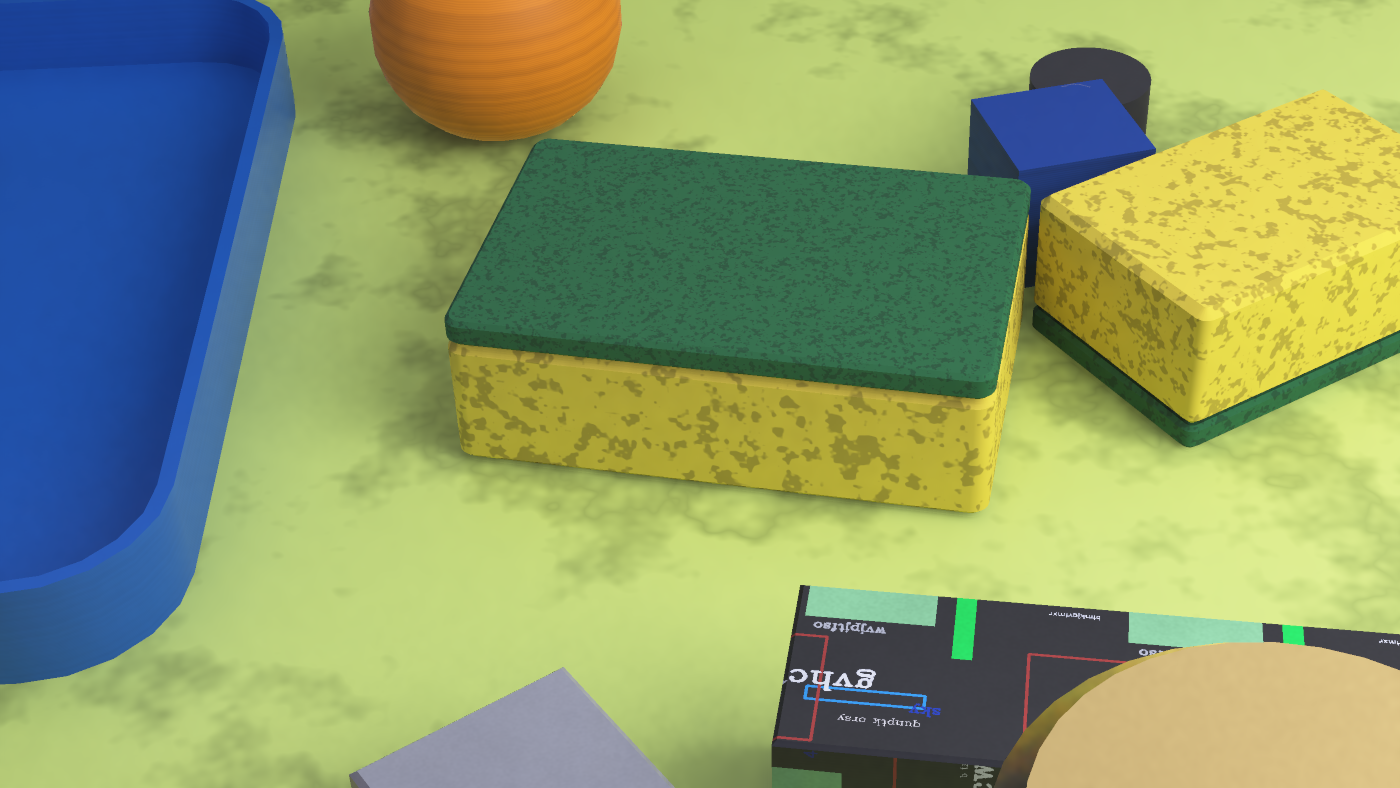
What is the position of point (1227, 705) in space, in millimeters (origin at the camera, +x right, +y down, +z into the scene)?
(60, 35, 251)

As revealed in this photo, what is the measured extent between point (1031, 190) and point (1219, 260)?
0.055 meters

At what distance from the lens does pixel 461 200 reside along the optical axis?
0.563 metres

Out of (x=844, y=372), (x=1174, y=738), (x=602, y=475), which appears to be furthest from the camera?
(x=602, y=475)

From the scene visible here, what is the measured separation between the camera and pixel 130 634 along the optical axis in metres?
0.438

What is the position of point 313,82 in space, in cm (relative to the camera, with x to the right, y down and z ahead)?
(-10.7, -8.6, 61.3)

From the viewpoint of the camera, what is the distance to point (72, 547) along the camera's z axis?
1.506ft

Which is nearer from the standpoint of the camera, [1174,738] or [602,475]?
[1174,738]

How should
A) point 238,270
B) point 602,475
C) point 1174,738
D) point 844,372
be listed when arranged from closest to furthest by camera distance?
1. point 1174,738
2. point 844,372
3. point 602,475
4. point 238,270

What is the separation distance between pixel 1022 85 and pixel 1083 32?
0.035 m

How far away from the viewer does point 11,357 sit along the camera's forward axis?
1.680ft

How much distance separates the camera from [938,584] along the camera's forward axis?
17.55 inches

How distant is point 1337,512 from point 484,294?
0.183 metres

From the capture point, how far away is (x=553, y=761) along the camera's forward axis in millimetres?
375

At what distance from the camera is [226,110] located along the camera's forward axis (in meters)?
0.597

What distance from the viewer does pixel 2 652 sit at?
42.7cm

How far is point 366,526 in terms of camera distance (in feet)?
1.528

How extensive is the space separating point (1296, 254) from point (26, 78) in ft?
1.145

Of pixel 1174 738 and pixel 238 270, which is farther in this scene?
pixel 238 270

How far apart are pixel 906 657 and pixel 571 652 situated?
87mm

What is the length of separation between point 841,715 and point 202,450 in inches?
6.75

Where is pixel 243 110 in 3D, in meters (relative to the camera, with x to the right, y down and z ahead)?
(-0.123, -0.076, 0.597)
